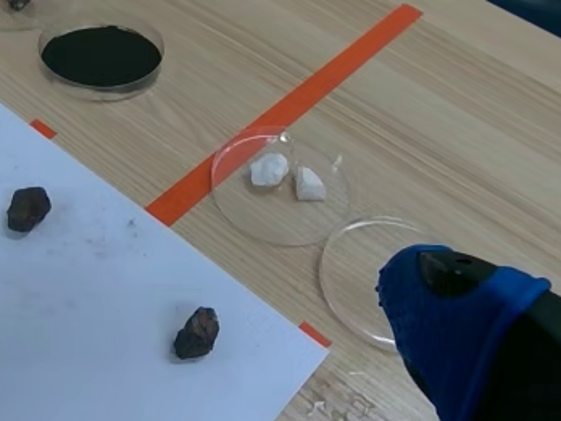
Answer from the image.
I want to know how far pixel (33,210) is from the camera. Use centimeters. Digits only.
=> 34.3
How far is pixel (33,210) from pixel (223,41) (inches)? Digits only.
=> 8.6
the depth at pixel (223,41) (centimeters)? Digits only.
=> 49.3
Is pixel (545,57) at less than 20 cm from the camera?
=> No
